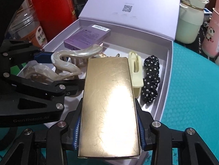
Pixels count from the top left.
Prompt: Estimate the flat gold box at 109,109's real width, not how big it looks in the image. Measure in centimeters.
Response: about 4.3 centimeters

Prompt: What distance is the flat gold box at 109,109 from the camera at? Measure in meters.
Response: about 0.090 meters

